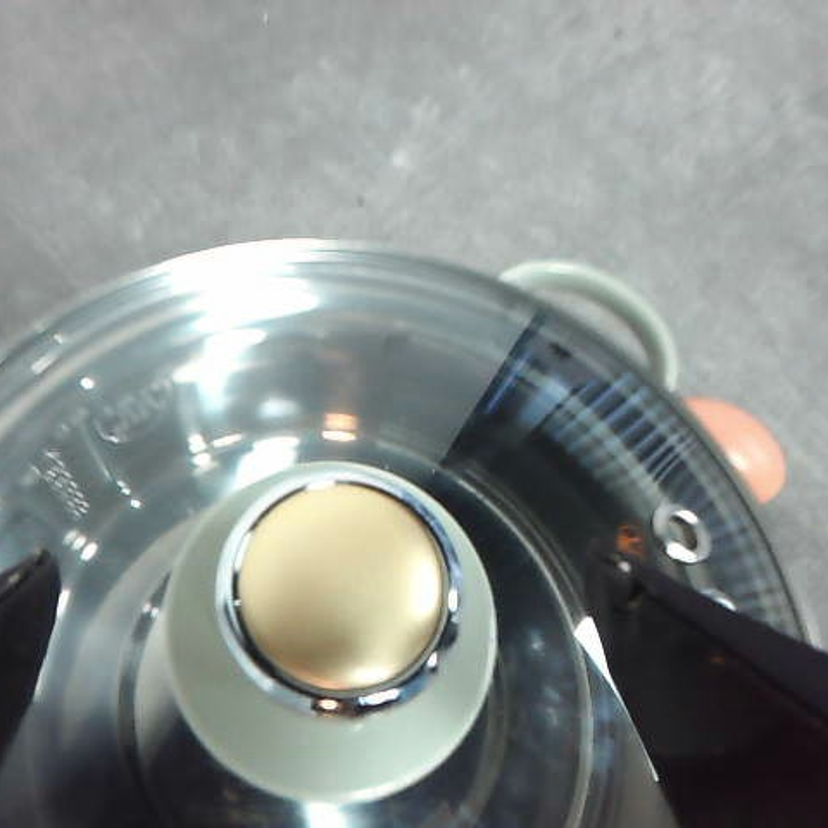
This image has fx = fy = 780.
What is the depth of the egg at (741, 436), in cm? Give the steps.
True span ≈ 4.8 cm
Endpoints: (714, 398), (781, 490)
Apparent span = √((781 − 714)² + (490 − 398)²) = 114 px
Distance = focal length × true span ÷ apparent span = 780 × 4.8 ÷ 114 = 32.8 cm
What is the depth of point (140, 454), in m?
0.248
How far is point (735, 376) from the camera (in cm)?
39.2
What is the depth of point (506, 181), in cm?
44.1
